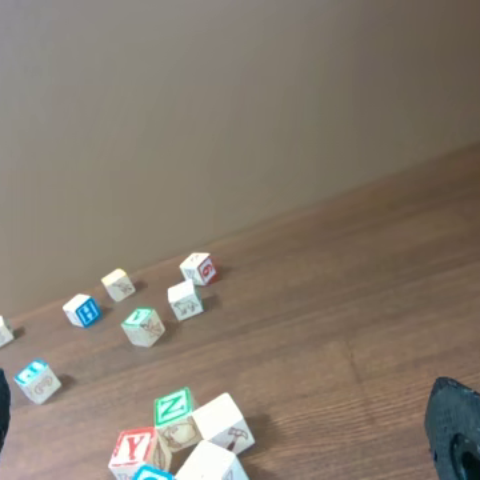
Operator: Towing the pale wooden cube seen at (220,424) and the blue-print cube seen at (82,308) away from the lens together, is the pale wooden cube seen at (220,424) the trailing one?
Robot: Yes
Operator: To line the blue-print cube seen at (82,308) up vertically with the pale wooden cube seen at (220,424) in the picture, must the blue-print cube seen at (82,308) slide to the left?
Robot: No
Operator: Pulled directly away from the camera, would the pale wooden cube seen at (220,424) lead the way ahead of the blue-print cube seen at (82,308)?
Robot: No
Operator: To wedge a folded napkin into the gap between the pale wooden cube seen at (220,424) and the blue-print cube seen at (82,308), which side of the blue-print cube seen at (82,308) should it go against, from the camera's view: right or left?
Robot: Right
